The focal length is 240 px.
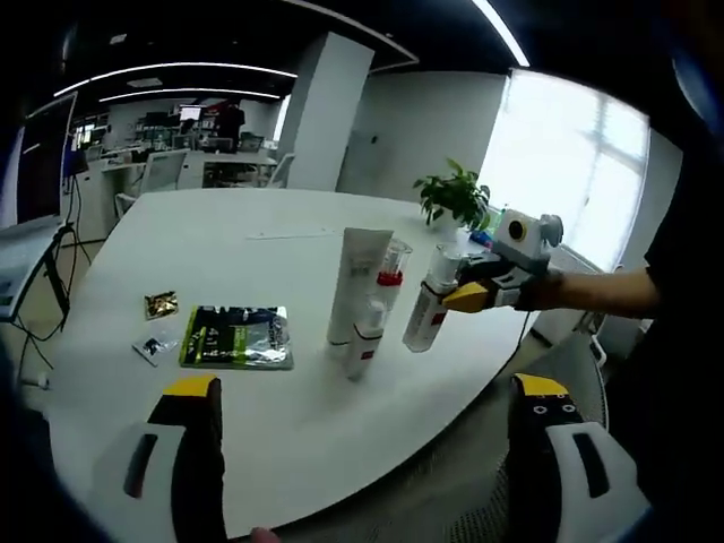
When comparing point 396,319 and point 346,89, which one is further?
point 346,89

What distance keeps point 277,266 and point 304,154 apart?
9.031 feet

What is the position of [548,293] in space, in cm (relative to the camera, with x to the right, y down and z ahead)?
(25.2, 3.1, 26.2)

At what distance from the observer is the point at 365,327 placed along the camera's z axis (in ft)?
0.84

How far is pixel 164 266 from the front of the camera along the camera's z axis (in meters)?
0.36

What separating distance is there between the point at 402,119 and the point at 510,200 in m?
1.94

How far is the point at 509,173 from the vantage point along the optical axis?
2069 mm

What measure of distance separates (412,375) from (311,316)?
0.19 meters

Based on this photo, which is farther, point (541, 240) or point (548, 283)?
point (548, 283)

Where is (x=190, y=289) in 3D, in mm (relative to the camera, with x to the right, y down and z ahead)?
(-315, 32, 344)

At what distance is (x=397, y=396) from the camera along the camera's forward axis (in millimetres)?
287

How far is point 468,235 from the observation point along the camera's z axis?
1278mm

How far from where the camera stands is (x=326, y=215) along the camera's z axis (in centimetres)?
89.4

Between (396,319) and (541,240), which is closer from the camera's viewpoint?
(541,240)

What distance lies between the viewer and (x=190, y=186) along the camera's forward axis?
5.660 ft

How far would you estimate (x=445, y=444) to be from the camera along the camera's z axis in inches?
9.49

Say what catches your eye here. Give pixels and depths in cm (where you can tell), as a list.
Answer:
- broad white oval table [170, 249]: 41.9 cm
- small gold wrapper [161, 304]
- small dark sachet [148, 348]
- leafy green potted plant [457, 197]: 98.7 cm

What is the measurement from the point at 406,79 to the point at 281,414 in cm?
403.7
